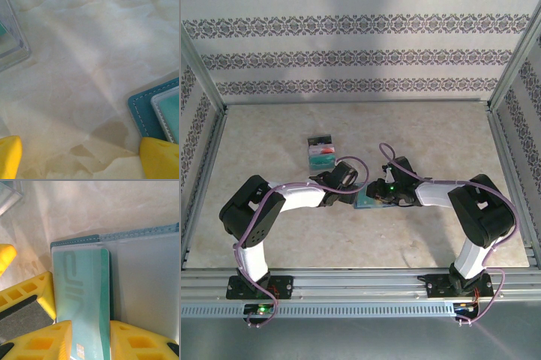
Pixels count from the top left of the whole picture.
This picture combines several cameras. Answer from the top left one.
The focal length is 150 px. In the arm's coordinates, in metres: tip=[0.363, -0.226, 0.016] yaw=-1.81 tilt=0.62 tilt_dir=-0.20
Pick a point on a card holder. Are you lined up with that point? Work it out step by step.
Card holder: pixel (141, 108)
Spot straight below the gripper: (80, 143)
Offset right in the image ~ 0.039 m
Offset up in the image ~ 0.023 m
Image right, in the arm's axes = (cos(yaw), sin(yaw)) = (cos(-1.81), sin(-1.81)) = (-0.237, -0.972)
Image up, in the arm's axes = (-sin(yaw), cos(yaw)) = (0.972, -0.237)
Move = offset right * image right + offset up * image up = 0.039 * (-0.237, -0.972) + 0.023 * (0.972, -0.237) = (0.013, -0.043) m
Target = tip + move = (0.363, -0.226) + (0.013, -0.043) = (0.376, -0.269) m
Length of the move = sqrt(0.013**2 + (-0.043)**2) = 0.045 m
Lined up (within 0.02 m)? 0.045 >= 0.02, so no
